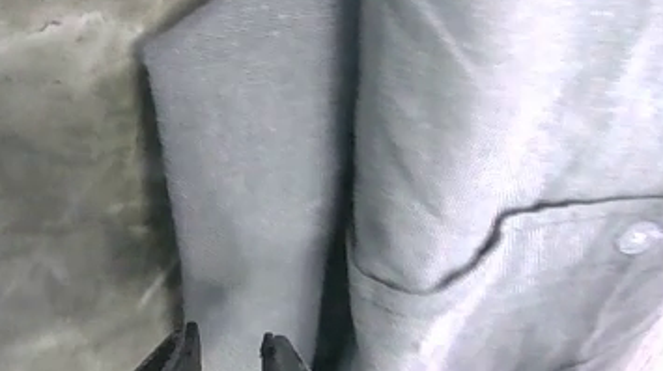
[request] Is the small pale button at (641, 235) leftwards compared to the claw? Yes or no?
[reply] No.
[request] Is the cloth at (492, 69) leftwards compared to the claw? Yes or no?
[reply] No.
[request] How far forward is the cloth at (492, 69), measured from the fingertips along where the gripper points?
[reply] 4.1 cm.
[request] How far in the gripper's pointing direction does the small pale button at (641, 235) lie beyond the fingertips?
[reply] 5.9 cm.
